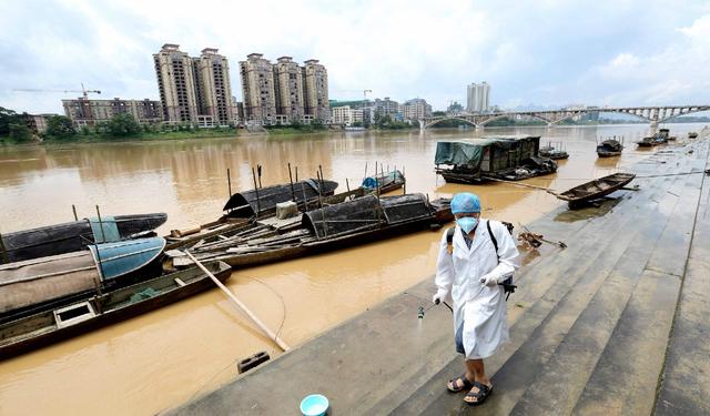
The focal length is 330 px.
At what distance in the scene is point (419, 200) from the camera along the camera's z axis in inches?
453

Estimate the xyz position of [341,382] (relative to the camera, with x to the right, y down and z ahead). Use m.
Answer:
(-0.15, 1.87, 3.58)

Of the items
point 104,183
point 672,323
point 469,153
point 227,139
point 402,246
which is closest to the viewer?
point 672,323

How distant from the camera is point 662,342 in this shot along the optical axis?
3.53 meters

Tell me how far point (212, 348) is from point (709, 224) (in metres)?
11.2

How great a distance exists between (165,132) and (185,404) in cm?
7284

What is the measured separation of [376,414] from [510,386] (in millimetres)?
1248

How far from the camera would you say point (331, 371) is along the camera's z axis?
3.76m

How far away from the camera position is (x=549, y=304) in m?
4.67

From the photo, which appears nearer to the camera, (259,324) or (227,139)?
(259,324)

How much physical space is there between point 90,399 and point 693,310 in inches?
324

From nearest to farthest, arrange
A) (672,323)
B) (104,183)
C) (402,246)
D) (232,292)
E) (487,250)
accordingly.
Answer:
(487,250) → (672,323) → (232,292) → (402,246) → (104,183)

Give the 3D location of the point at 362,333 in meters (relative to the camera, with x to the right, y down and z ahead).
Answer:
(0.10, 1.68, 4.47)

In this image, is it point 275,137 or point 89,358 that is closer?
point 89,358

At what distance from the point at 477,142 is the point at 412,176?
5675 mm

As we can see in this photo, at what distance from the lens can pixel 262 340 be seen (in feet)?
20.0

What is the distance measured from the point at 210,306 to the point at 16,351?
3095 mm

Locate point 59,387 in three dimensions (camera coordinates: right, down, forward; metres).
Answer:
(-4.66, 2.83, 5.27)

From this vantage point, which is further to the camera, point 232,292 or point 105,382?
point 232,292

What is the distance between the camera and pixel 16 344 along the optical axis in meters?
5.69

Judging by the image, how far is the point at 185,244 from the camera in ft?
32.1

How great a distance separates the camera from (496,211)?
13914mm

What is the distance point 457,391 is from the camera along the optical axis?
3041 mm
